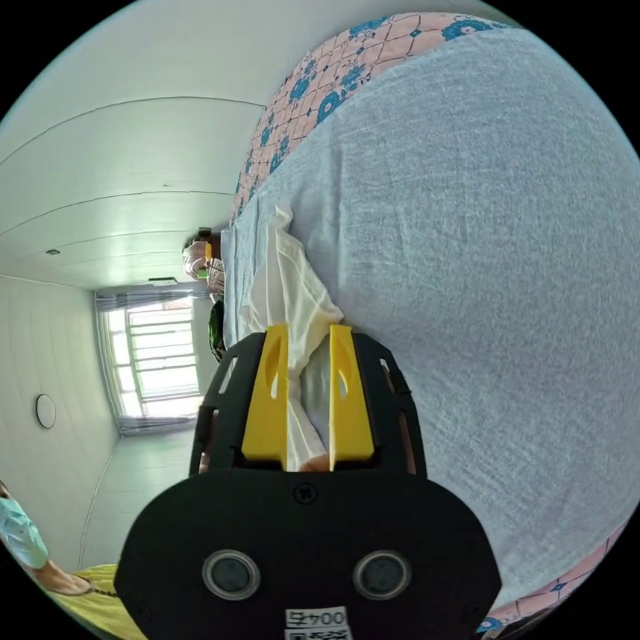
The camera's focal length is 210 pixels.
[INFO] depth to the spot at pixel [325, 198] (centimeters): 22.0
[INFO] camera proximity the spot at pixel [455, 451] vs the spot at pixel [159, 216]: spot at pixel [455, 451]
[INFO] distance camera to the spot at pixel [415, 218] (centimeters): 13.1
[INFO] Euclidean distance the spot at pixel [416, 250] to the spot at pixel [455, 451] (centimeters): 13.9
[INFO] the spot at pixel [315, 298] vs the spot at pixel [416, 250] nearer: spot at pixel [416, 250]
